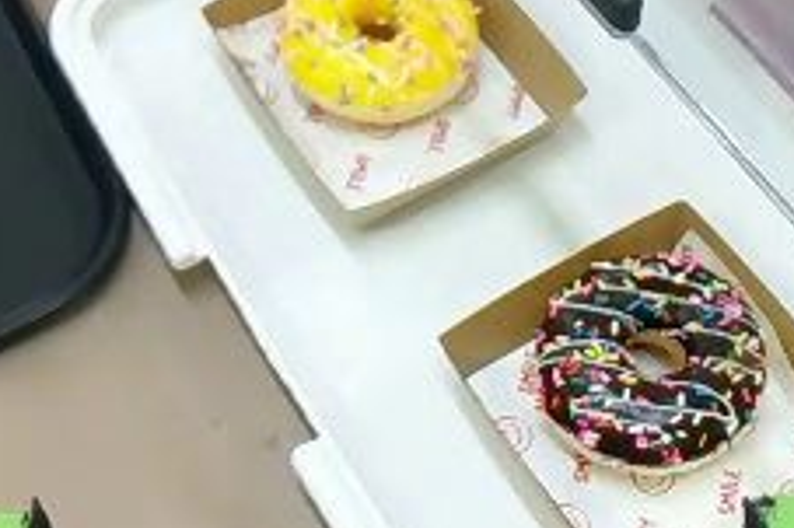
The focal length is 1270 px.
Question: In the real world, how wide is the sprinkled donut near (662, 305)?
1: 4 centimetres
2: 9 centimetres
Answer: 2

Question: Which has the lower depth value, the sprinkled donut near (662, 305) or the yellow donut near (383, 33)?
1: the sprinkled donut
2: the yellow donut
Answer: 1

